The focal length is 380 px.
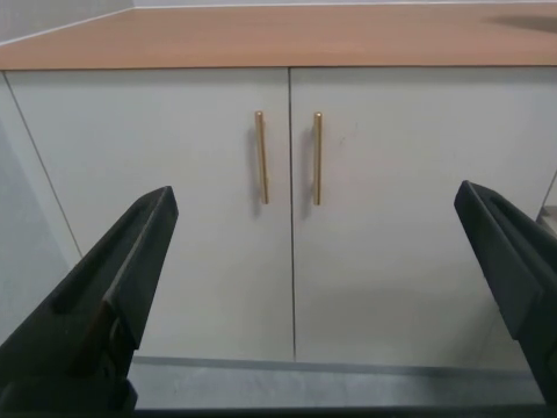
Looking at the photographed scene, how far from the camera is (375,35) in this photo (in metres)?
0.587

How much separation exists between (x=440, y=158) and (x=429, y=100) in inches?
3.75

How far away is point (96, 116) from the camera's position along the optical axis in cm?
57.2

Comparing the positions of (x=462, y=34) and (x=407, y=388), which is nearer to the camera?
(x=462, y=34)

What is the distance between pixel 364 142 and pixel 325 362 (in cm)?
56.4

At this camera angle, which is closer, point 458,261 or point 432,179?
point 432,179

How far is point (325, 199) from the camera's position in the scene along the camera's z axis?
625 millimetres

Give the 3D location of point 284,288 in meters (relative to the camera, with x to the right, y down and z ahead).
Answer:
(0.014, 0.157, 0.753)

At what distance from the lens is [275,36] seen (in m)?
0.595

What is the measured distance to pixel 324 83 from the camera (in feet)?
1.694

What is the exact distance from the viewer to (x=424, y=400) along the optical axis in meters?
0.880

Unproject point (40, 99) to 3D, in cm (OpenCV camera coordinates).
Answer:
(-34.8, -16.0, 56.4)

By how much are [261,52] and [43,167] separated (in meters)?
0.412

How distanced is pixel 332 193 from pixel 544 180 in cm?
33.1

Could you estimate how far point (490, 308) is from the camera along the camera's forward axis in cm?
74.1

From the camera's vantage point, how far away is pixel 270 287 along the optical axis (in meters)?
0.753

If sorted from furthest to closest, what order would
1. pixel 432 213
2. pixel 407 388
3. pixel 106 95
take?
pixel 407 388
pixel 432 213
pixel 106 95

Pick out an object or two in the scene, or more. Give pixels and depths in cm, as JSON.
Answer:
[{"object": "cabinet doors", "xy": [291, 209], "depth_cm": 64.2}]
